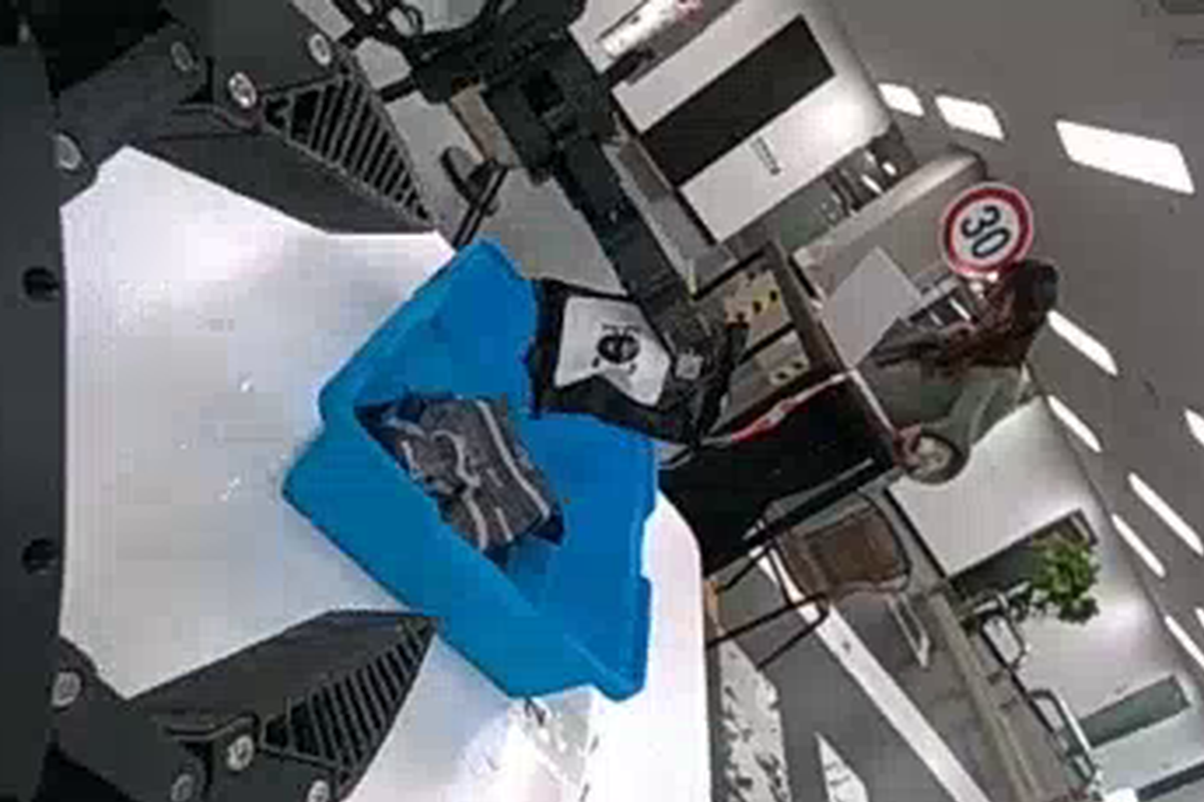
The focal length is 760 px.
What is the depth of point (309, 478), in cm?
37.3
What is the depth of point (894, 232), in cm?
640.1
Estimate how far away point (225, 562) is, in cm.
33.9
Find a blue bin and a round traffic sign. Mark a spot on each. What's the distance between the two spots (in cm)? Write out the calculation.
Blue bin: at (544, 621), depth: about 39.6 cm
Round traffic sign: at (985, 218), depth: about 356.5 cm
Gap in the image plane: about 175.7 cm
Depth gap = 356.5 - 39.6 = 316.9 cm
Straight-line distance = sqrt(gap in the image plane^2 + depth gap^2) = sqrt(175.7^2 + 316.9^2) = 362.3 cm
